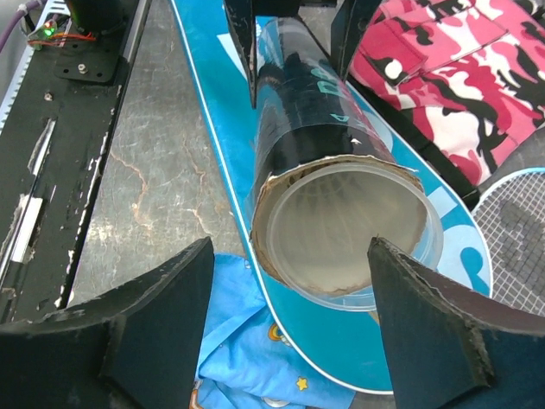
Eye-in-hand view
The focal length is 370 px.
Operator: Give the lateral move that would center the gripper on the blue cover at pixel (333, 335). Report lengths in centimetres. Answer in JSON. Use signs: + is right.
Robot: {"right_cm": 3.9}
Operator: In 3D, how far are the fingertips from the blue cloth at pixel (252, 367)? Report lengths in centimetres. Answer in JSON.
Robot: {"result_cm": 23.1}
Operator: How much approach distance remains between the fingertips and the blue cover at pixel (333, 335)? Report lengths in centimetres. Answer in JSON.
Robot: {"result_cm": 4.9}
